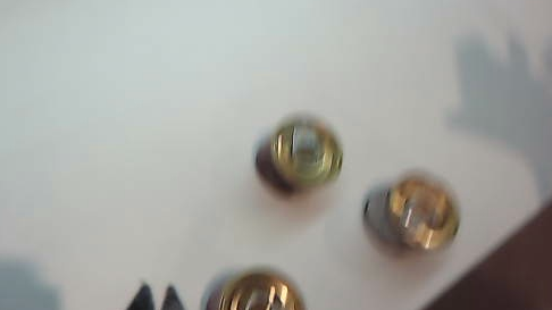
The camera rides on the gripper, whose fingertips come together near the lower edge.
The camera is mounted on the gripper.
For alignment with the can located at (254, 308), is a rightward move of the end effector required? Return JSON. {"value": true}
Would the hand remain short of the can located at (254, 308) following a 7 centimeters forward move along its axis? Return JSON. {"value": true}
